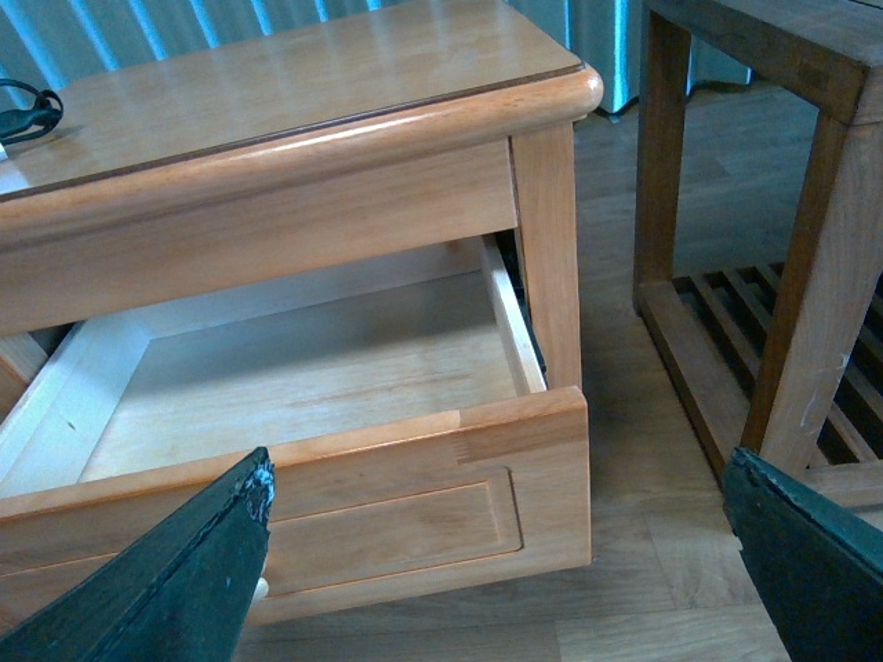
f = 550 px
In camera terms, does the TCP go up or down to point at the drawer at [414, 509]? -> down
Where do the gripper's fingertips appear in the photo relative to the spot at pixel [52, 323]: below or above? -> below
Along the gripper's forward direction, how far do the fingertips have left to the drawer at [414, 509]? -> about 12.0 cm
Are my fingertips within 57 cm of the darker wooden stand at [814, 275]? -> yes
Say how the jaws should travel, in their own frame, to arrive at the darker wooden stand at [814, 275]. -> 25.1 cm to the right, then 8.3 cm down, then 27.6 cm forward
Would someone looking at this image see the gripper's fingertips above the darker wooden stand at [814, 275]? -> no
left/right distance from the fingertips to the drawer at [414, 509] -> 2.2 cm to the left
